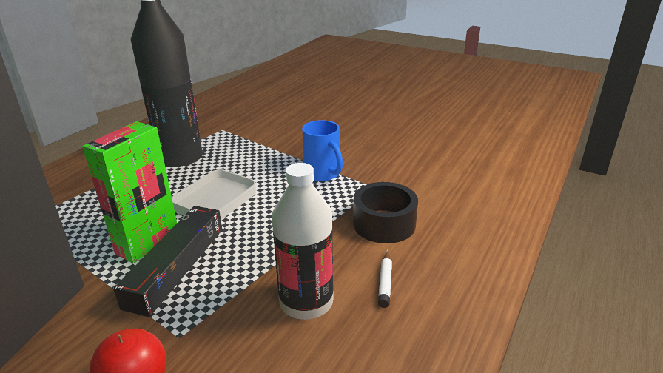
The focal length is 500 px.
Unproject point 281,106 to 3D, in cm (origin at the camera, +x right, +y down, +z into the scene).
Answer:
(-11.9, -19.2, 120.3)

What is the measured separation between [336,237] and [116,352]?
13.94 inches

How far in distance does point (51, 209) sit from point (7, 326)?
11.6cm

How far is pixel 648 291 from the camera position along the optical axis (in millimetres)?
1961

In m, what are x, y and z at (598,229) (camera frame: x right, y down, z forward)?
(1.225, 0.198, 2.306)

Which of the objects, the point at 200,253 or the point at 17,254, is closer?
the point at 17,254

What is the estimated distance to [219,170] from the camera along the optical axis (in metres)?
0.904

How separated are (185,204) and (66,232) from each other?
0.181m

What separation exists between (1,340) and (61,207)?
0.412 metres

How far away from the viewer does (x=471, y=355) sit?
1.879 feet

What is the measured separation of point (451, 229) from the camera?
77.6cm

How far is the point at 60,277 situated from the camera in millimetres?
530

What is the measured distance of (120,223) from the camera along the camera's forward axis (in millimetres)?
680

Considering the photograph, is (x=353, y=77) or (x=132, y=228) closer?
(x=132, y=228)

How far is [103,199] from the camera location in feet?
2.212

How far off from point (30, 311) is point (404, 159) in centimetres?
66.8

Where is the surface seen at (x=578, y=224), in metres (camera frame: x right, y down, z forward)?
(1.148, 0.177, 2.342)

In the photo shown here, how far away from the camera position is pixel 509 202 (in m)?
0.839

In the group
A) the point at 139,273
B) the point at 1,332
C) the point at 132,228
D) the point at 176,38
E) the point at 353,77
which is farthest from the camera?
the point at 353,77

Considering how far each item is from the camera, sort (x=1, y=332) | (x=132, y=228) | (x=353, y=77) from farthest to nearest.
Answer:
(x=353, y=77) → (x=132, y=228) → (x=1, y=332)

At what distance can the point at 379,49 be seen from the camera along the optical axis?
158.3 centimetres

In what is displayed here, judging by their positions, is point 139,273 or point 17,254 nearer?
point 17,254

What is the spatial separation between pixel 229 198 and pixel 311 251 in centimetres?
32.5
